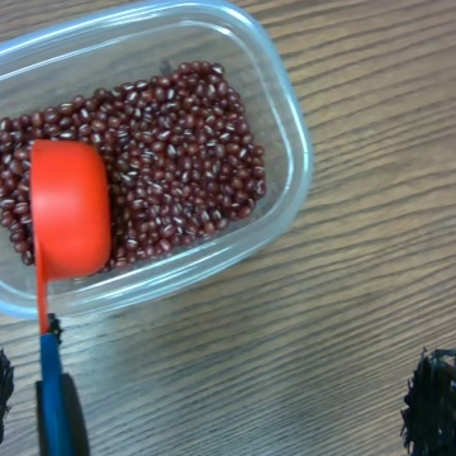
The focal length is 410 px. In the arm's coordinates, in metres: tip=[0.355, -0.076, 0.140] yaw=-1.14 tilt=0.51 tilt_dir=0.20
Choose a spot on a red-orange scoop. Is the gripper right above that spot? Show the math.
Red-orange scoop: at (67, 183)
Where the gripper would land: (183, 301)
Offset right in the image ≈ -0.050 m
Offset up in the image ≈ 0.056 m
Image right, in the arm's axes = (cos(yaw), sin(yaw)) = (cos(-1.14), sin(-1.14)) = (0.418, -0.909)
Image up, in the arm's axes = (-sin(yaw), cos(yaw)) = (0.909, 0.418)
Move = offset right * image right + offset up * image up = -0.050 * (0.418, -0.909) + 0.056 * (0.909, 0.418) = (0.030, 0.069) m
Goal = tip + move = (0.355, -0.076) + (0.030, 0.069) = (0.385, -0.007) m
Length of the move = sqrt(0.030^2 + 0.069^2) = 0.075 m
Lined up (within 0.02 m)? 0.075 >= 0.02, so no
